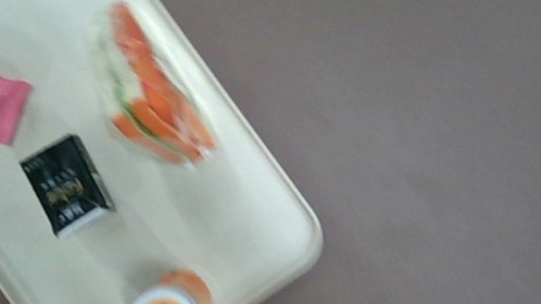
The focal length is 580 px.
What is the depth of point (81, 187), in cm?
48.2
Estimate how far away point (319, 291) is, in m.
0.491
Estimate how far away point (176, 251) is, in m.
0.503
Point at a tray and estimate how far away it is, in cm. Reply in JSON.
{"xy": [228, 218], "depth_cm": 49.6}
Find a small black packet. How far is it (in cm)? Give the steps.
Pixel: (63, 176)
Endpoints: (48, 147), (85, 222)
Size in pixels = √((85 - 48)² + (222 - 147)²) = 84 px
Physical size ≈ 7.1 cm
Distance = focal length × physical size / size in pixels = 580 × 7.1 / 84 = 49.0 cm
